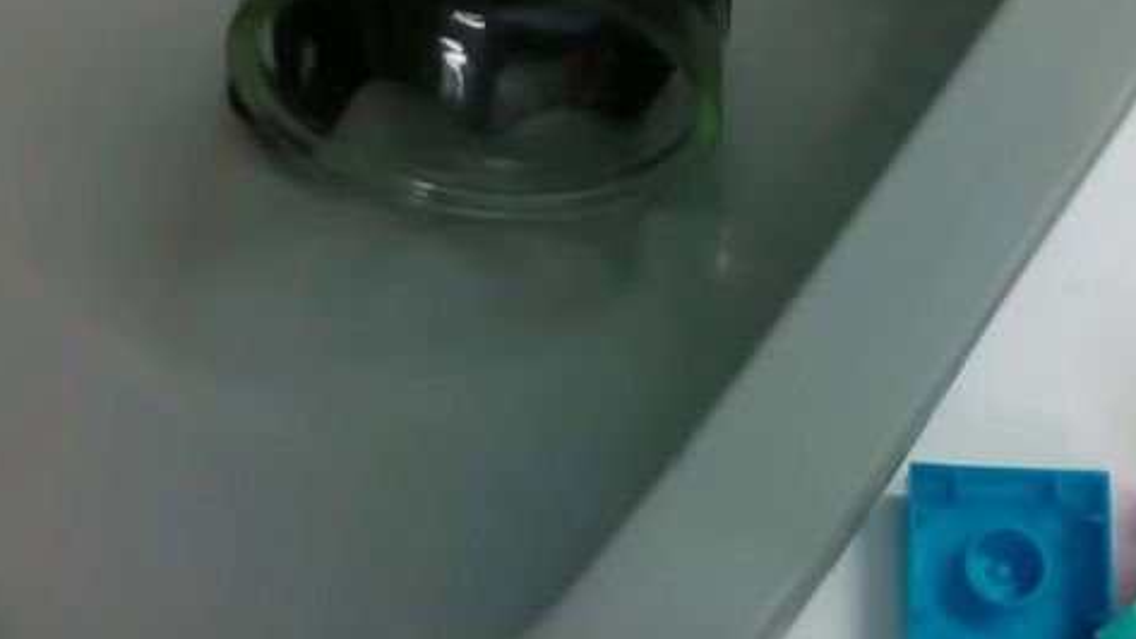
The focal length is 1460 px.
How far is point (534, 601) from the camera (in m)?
0.239
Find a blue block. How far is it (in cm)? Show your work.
Location: (1009, 568)
Edges: (908, 563), (1111, 572)
Size in the image = sqrt((1111 - 908)**2 + (572 - 563)**2) = 203 px
Physical size ~ 3.2 cm
Distance from the camera = focal length * physical size / size in the image = 1460 * 3.2 / 203 = 23.0 cm
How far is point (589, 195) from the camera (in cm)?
25.6
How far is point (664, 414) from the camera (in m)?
0.247
